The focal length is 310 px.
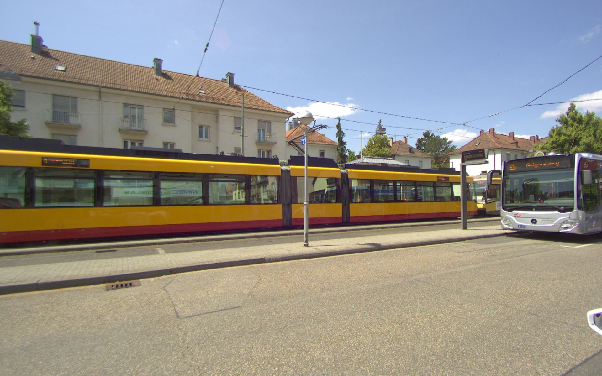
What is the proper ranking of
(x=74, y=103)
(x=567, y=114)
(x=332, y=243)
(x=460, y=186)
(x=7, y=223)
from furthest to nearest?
(x=567, y=114) → (x=74, y=103) → (x=460, y=186) → (x=7, y=223) → (x=332, y=243)

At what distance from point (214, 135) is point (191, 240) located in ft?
70.2

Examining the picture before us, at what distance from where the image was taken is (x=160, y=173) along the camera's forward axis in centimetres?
1360

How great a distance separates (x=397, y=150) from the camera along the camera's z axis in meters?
71.7

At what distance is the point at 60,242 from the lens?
9.48 metres

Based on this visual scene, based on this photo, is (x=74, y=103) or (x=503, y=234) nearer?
(x=503, y=234)

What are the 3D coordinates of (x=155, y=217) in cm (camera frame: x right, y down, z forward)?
(-545, 98, 1140)

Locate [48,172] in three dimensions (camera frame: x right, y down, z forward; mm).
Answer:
(-9766, -658, 11819)

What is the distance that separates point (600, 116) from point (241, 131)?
59.9 m

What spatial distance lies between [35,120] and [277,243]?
24.4 m

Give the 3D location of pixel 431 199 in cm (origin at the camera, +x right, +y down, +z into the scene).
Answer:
(812, 57, 1959)

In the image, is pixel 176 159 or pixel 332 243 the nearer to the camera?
pixel 332 243

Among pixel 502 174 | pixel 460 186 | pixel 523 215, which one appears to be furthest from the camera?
pixel 460 186

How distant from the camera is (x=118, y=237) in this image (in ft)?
38.6

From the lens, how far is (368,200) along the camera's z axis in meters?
16.8

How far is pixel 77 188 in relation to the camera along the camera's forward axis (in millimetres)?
10129

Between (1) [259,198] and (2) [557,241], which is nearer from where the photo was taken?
(2) [557,241]

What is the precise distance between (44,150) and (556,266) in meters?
14.2

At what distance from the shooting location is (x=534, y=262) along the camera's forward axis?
6.76 meters

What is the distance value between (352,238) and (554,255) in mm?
5112

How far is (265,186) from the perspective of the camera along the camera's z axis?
552 inches

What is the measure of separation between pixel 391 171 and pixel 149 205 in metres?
12.7

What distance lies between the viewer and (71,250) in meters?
8.55
